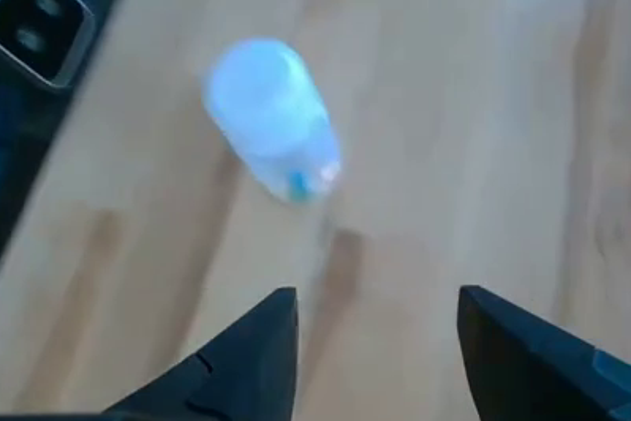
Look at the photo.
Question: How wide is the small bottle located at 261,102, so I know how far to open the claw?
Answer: Roughly 3.2 centimetres

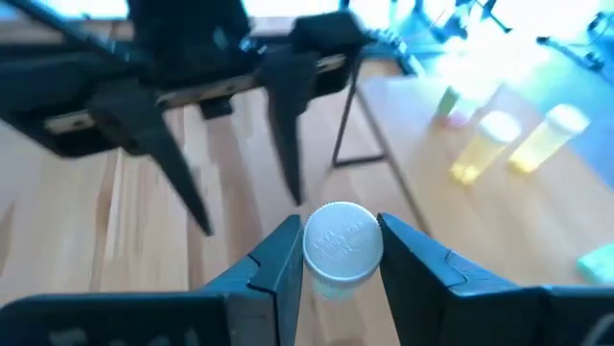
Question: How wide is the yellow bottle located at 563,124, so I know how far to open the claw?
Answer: Roughly 2.6 centimetres

